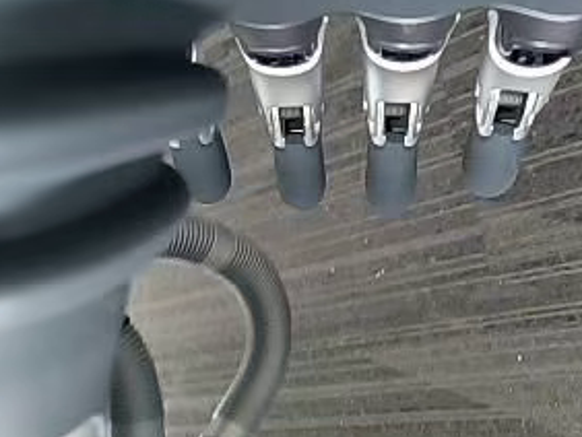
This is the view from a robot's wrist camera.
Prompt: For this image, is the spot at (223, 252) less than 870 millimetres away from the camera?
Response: yep

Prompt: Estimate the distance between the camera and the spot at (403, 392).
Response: 824 millimetres

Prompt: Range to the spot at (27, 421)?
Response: 67 millimetres

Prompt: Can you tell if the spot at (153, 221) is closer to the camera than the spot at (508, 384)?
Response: yep

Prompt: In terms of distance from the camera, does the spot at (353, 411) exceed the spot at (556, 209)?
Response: yep

